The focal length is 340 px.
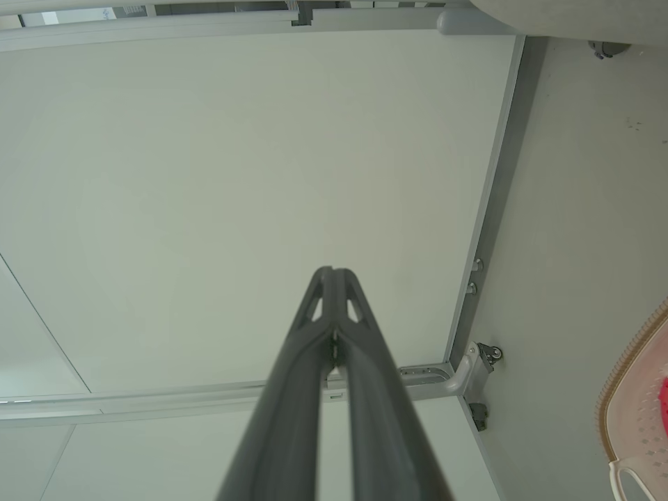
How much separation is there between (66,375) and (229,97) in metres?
0.999

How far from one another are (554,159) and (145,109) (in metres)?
0.814

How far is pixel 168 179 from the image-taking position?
72.8cm

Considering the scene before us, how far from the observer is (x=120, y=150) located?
27.01 inches

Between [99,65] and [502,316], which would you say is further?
[502,316]

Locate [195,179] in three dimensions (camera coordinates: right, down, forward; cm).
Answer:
(-30.2, -15.5, 73.4)

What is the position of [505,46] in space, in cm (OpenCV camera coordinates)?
(33.1, -39.3, 65.5)

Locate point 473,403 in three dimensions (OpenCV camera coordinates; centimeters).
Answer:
(43.8, 48.0, 108.1)

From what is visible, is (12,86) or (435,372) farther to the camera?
(435,372)

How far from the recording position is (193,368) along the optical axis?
1.048 metres

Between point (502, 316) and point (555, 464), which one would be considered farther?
point (502, 316)

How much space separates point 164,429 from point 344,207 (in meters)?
0.851

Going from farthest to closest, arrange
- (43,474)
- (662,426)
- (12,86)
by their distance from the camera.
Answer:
(43,474) → (12,86) → (662,426)

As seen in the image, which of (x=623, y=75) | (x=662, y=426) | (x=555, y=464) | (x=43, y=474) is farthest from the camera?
(x=43, y=474)

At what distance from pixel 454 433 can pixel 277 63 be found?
100.1 cm

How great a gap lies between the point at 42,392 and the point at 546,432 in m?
1.451

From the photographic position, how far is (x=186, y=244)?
81.5 cm

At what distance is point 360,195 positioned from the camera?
2.603 ft

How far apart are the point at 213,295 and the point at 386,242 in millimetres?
477

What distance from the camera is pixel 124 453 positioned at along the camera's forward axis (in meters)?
0.938

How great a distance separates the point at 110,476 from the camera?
0.886 metres

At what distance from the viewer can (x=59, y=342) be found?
3.089 feet

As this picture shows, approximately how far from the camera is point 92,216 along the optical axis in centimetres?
75.3
